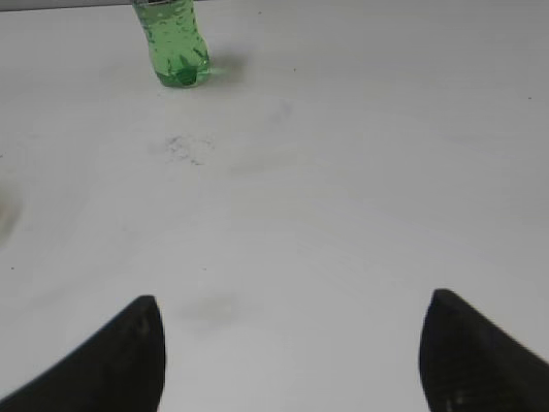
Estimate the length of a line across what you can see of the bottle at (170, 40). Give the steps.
Physical span ≈ 5.1 cm
Endpoints: (149, 47), (198, 32)
Span in the image = √((198 - 149)² + (47 - 32)²) = 51 px
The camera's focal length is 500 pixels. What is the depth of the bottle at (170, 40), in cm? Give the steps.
Distance from the camera = focal length · physical span / span in the image = 500 · 5.1 / 51 = 50.0 cm
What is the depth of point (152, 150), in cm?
48.4
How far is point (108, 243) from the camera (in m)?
0.422
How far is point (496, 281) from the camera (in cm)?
37.7
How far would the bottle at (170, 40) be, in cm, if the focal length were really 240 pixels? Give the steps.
Distance from the camera = focal length · physical span / span in the image = 240 · 5.1 / 51 = 24.0 cm
